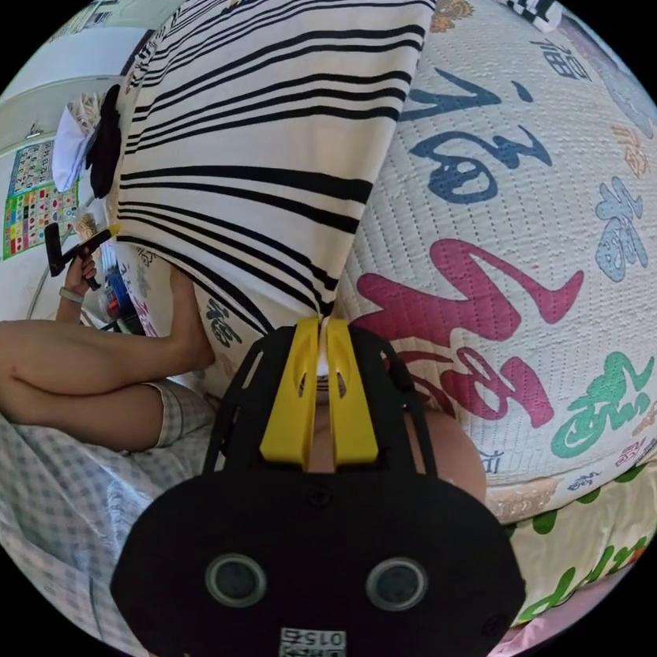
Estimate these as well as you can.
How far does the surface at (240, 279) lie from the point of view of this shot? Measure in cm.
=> 21.6 centimetres.
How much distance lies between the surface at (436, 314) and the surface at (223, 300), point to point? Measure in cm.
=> 23.1 centimetres.
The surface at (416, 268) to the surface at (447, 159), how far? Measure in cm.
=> 7.4 centimetres.
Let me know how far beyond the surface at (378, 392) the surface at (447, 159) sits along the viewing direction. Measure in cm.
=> 2.2 centimetres.
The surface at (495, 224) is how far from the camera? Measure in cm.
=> 10.4 centimetres.
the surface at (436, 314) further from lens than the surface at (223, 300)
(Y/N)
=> N.
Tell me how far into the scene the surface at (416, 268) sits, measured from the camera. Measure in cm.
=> 13.9 centimetres.
